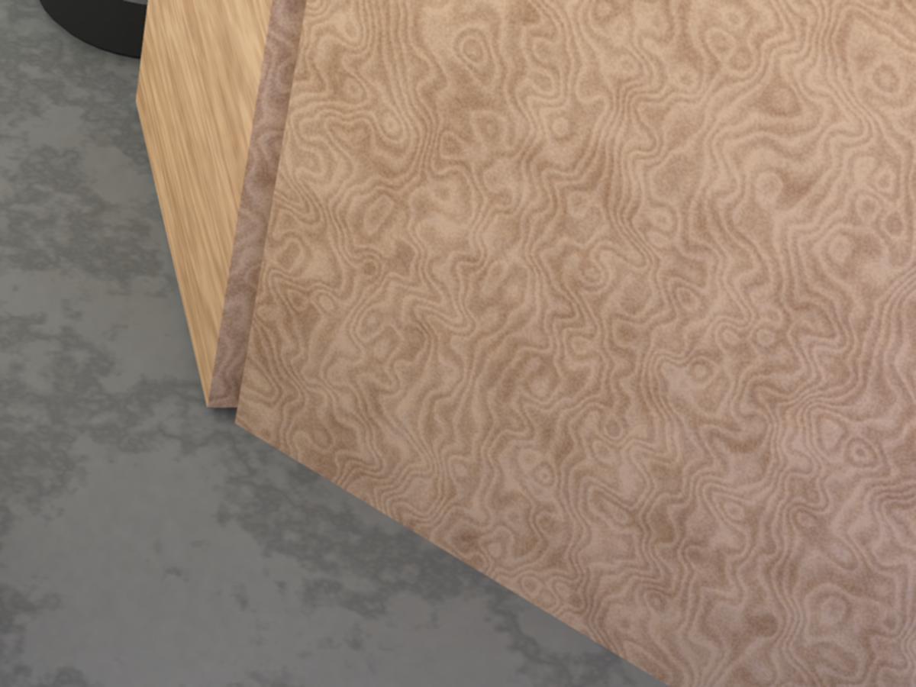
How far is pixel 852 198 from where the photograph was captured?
2.410 feet

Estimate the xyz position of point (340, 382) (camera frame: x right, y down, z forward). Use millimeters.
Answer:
(-42, 14, 891)

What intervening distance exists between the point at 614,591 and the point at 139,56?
37.3 centimetres

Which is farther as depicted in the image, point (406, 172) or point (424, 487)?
point (424, 487)

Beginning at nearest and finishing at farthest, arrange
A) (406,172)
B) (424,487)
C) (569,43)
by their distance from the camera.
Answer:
(569,43)
(406,172)
(424,487)

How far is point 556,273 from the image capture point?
811 mm

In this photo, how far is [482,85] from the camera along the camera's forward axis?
0.79m

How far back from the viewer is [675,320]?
2.600 feet

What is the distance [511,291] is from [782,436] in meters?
0.10

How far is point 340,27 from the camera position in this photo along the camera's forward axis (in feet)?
2.67

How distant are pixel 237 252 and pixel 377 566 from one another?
12.2 cm

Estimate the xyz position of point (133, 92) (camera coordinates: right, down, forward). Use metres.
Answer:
(-0.141, -0.109, 1.085)

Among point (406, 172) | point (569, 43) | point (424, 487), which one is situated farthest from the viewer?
point (424, 487)

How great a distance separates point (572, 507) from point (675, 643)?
0.06 meters

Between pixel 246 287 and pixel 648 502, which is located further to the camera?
pixel 246 287

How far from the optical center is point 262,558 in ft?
2.89

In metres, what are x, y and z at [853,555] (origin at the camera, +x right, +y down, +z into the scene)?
(0.125, 0.067, 0.796)

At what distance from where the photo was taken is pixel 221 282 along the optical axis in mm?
904

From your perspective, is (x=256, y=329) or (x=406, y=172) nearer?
(x=406, y=172)

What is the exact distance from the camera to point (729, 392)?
0.79 metres

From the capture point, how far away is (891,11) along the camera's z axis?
0.70m

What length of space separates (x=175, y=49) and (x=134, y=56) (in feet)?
0.39

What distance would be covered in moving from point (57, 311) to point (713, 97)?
32.3 centimetres
